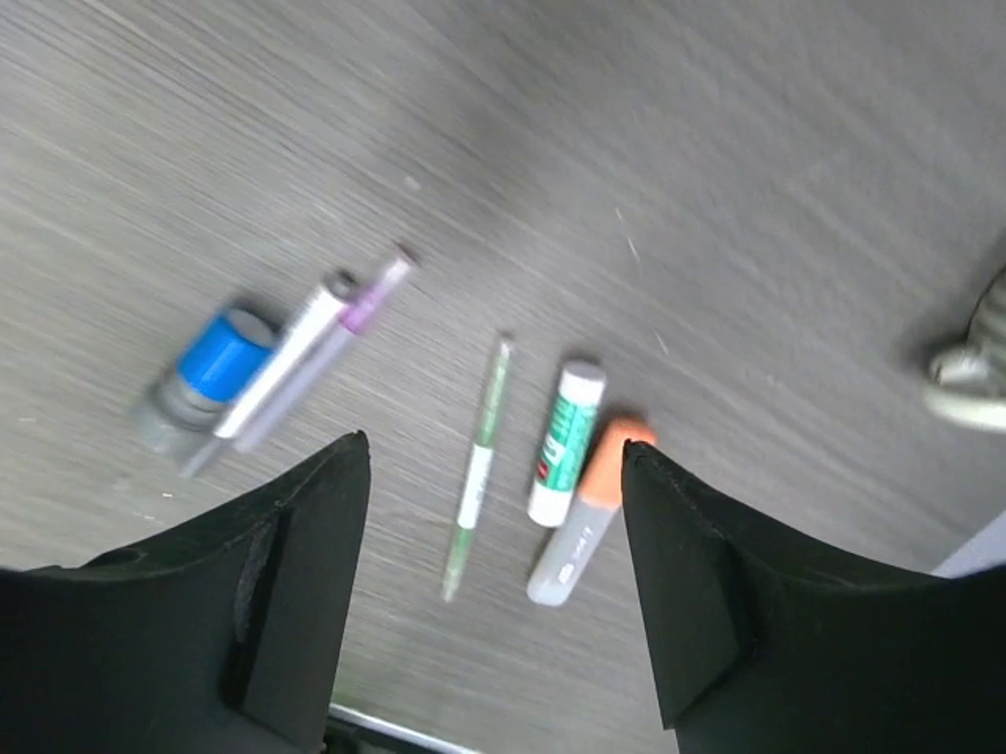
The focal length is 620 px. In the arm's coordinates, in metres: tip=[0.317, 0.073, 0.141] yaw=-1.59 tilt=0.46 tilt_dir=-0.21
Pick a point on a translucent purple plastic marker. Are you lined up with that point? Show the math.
Translucent purple plastic marker: pixel (354, 321)
Where the gripper would land: (471, 297)
Error right in the image ≈ -0.049 m
Error up in the image ≈ -0.008 m
Image right, in the arm's axes = (cos(yaw), sin(yaw)) = (cos(-1.59), sin(-1.59)) = (-0.019, -1.000)
Image up, in the arm's axes = (-sin(yaw), cos(yaw)) = (1.000, -0.019)
Move = error right * image right + error up * image up = -0.049 * (-0.019, -1.000) + (-0.008) * (1.000, -0.019) = (-0.007, 0.049) m
Goal = tip + move = (0.317, 0.073) + (-0.007, 0.049) = (0.310, 0.122) m
Length of the move = sqrt((-0.007)^2 + 0.049^2) = 0.049 m
Lined up (within 0.02 m)? 0.049 >= 0.02, so no
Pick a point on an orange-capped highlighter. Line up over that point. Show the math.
Orange-capped highlighter: pixel (568, 553)
Where the gripper would land: (471, 297)
Error right in the image ≈ 0.048 m
Error up in the image ≈ -0.133 m
Image right, in the arm's axes = (cos(yaw), sin(yaw)) = (cos(-1.59), sin(-1.59)) = (-0.019, -1.000)
Image up, in the arm's axes = (-sin(yaw), cos(yaw)) = (1.000, -0.019)
Move = error right * image right + error up * image up = 0.048 * (-0.019, -1.000) + (-0.133) * (1.000, -0.019) = (-0.134, -0.045) m
Goal = tip + move = (0.317, 0.073) + (-0.134, -0.045) = (0.183, 0.028) m
Length of the move = sqrt((-0.134)^2 + (-0.045)^2) = 0.141 m
Lined up before the move (within 0.02 m)? 0.141 >= 0.02, so no
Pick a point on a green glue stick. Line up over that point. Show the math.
Green glue stick: pixel (582, 384)
Where the gripper would land: (471, 297)
Error right in the image ≈ 0.048 m
Error up in the image ≈ -0.036 m
Image right, in the arm's axes = (cos(yaw), sin(yaw)) = (cos(-1.59), sin(-1.59)) = (-0.019, -1.000)
Image up, in the arm's axes = (-sin(yaw), cos(yaw)) = (1.000, -0.019)
Move = error right * image right + error up * image up = 0.048 * (-0.019, -1.000) + (-0.036) * (1.000, -0.019) = (-0.037, -0.047) m
Goal = tip + move = (0.317, 0.073) + (-0.037, -0.047) = (0.280, 0.026) m
Length of the move = sqrt((-0.037)^2 + (-0.047)^2) = 0.060 m
Lined up before the move (within 0.02 m)? 0.060 >= 0.02, so no
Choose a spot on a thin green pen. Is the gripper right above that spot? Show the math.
Thin green pen: pixel (480, 459)
Where the gripper would land: (471, 297)
Error right in the image ≈ 0.003 m
Error up in the image ≈ -0.078 m
Image right, in the arm's axes = (cos(yaw), sin(yaw)) = (cos(-1.59), sin(-1.59)) = (-0.019, -1.000)
Image up, in the arm's axes = (-sin(yaw), cos(yaw)) = (1.000, -0.019)
Move = error right * image right + error up * image up = 0.003 * (-0.019, -1.000) + (-0.078) * (1.000, -0.019) = (-0.078, -0.002) m
Goal = tip + move = (0.317, 0.073) + (-0.078, -0.002) = (0.239, 0.071) m
Length of the move = sqrt((-0.078)^2 + (-0.002)^2) = 0.078 m
Lined up (within 0.02 m)? 0.078 >= 0.02, so no
